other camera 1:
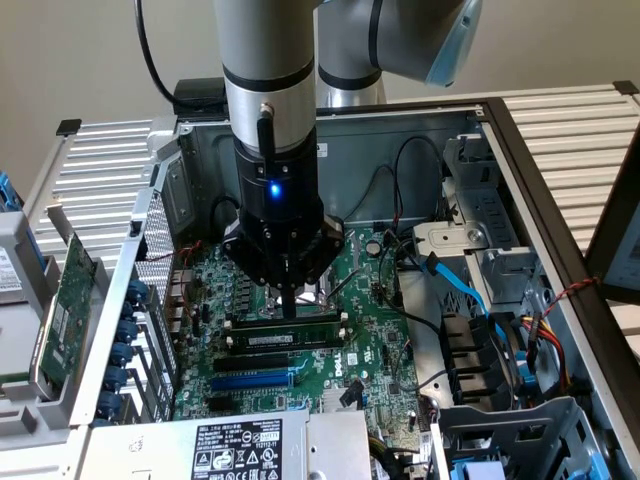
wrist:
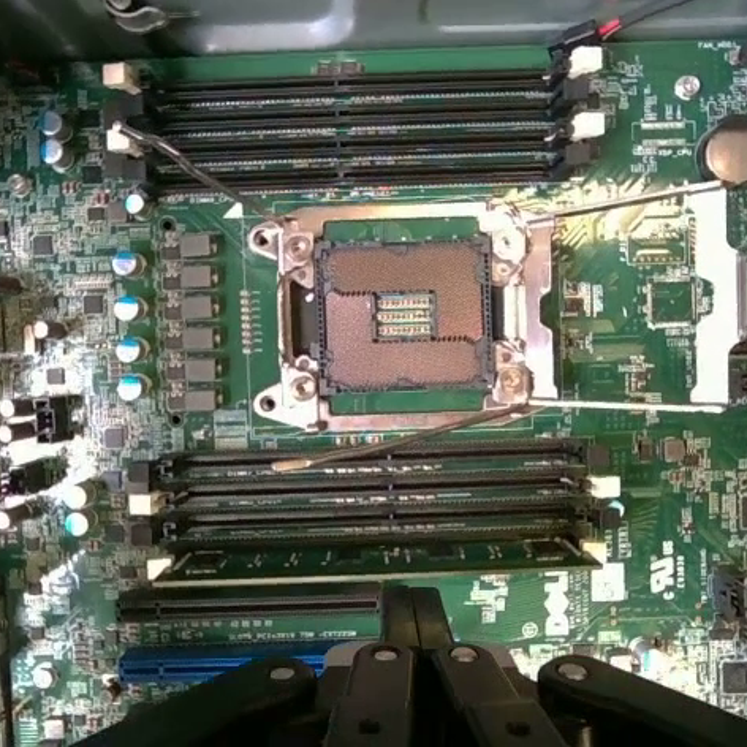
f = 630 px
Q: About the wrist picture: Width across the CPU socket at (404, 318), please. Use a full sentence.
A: To fit around the CPU socket at (404, 318), the fingers should spread 5.8 cm.
